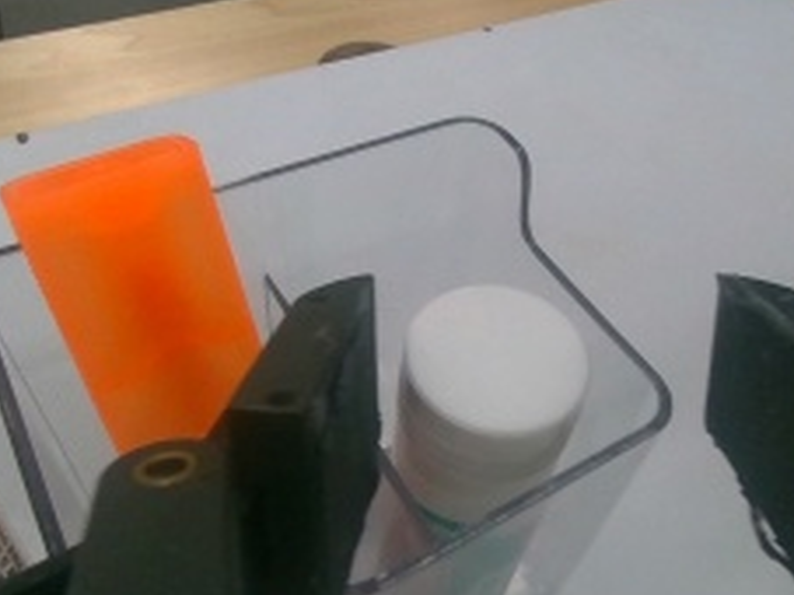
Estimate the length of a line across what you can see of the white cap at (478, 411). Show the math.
True size ≈ 2.4 cm
Endpoints: (396, 404), (574, 420)
Size in pixels = √((574 - 396)² + (420 - 404)²) = 179 px
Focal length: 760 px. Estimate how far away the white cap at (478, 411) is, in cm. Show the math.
Depth = focal length × true size / size in pixels = 760 × 2.4 / 179 = 10.2 cm
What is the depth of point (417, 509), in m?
0.107
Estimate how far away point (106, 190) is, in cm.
9.3
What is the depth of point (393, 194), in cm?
13.6
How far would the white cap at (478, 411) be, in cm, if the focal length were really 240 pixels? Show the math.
Depth = focal length × true size / size in pixels = 240 × 2.4 / 179 = 3.2 cm
